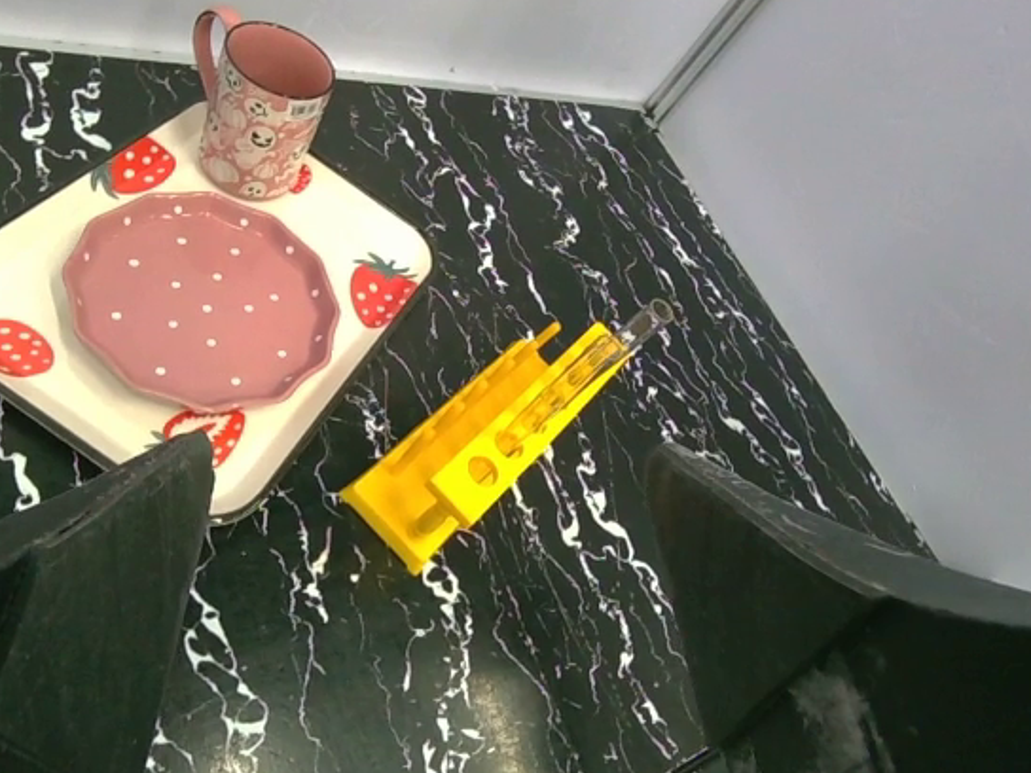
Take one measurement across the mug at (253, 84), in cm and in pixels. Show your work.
Physical size ≈ 13.6 cm
Opposite edges: (218, 186), (274, 25)
Size in the image = sqrt((274 - 218)^2 + (186 - 25)^2) = 170 px
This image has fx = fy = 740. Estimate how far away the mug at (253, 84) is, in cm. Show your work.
Depth = focal length * physical size / size in the image = 740 * 13.6 / 170 = 59.2 cm
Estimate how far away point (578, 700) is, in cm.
52.4
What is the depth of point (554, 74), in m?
0.948
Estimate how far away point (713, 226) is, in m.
0.948
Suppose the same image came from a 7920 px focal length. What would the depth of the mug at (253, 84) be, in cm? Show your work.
Depth = focal length * physical size / size in the image = 7920 * 13.6 / 170 = 633.6 cm
